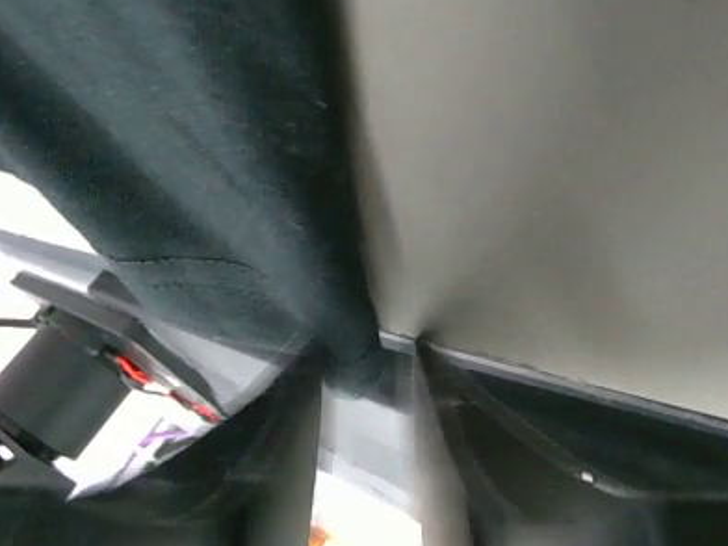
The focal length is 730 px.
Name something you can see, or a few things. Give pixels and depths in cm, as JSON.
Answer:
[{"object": "black cloth", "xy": [69, 15], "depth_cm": 9.5}]

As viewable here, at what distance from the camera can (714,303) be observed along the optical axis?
0.080 meters

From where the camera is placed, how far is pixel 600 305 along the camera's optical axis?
0.303 ft

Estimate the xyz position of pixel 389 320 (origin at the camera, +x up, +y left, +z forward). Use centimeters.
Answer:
(-0.9, -0.5, 13.9)

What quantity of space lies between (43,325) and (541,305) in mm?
363

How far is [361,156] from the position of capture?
3.70 inches

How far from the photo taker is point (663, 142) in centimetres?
6.3

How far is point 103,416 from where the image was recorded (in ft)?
1.305

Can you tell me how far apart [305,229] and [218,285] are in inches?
2.11

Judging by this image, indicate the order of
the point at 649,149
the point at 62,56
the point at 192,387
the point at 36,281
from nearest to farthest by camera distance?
1. the point at 649,149
2. the point at 62,56
3. the point at 192,387
4. the point at 36,281

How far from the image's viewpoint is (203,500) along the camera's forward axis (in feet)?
0.224

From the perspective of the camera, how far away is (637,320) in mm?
91

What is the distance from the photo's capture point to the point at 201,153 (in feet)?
0.353

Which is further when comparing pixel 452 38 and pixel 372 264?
pixel 372 264

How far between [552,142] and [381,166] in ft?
0.090

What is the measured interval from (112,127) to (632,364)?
9.0 cm

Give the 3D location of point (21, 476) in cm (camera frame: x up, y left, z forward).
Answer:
(-9.8, 16.6, 35.9)

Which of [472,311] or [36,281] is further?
[36,281]
